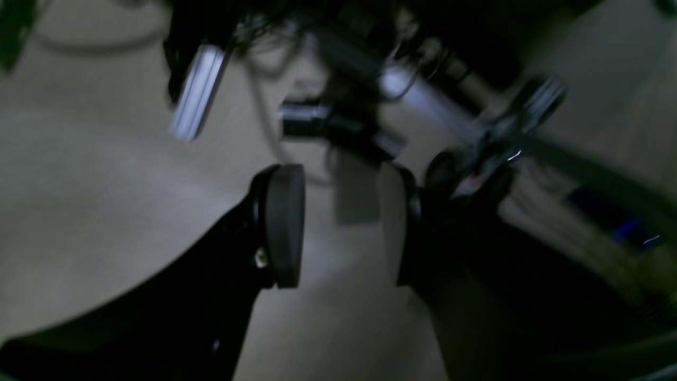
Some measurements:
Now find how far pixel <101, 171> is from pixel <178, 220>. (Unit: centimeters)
Around 4.7 centimeters.
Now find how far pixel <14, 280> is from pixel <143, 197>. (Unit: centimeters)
Around 10.8 centimeters.
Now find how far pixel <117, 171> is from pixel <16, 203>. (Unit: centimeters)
Around 6.0 centimeters.
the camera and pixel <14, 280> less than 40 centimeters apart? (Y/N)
Y.
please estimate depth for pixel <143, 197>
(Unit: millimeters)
Around 165 millimeters.
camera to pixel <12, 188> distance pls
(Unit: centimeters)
Around 15.6 centimeters.
